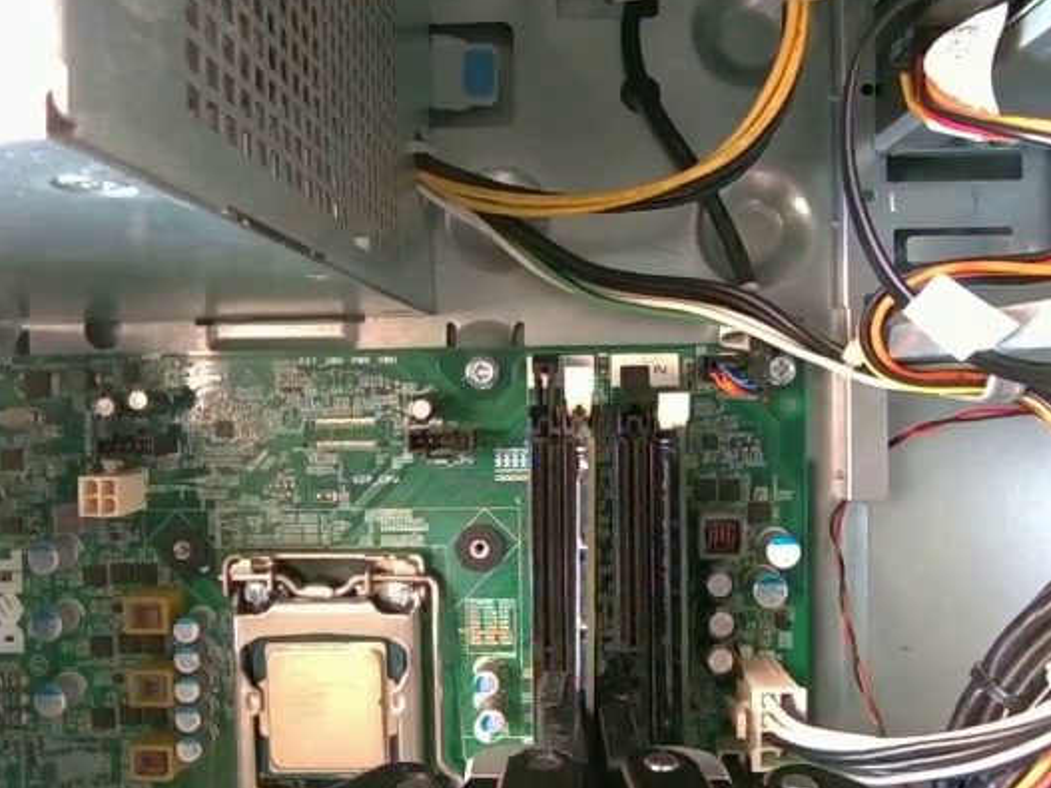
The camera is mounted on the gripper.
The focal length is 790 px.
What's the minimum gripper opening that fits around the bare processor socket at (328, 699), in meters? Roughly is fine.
0.03 m.
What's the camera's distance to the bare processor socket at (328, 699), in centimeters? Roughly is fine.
19 cm.
